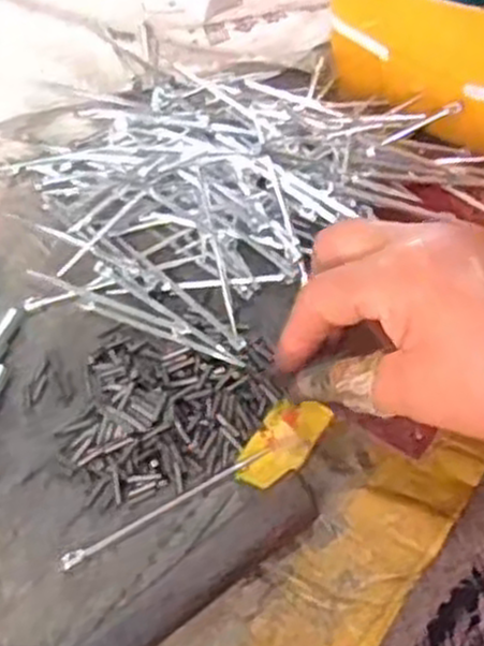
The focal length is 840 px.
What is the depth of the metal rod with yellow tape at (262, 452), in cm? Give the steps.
Endpoints: (64, 572), (305, 404)
Real span ≈ 12.0 cm
Span in the image = √((305 - 64)² + (572 - 404)²) = 294 px
Depth = focal length · real span / span in the image = 840 · 12.0 / 294 = 34.3 cm
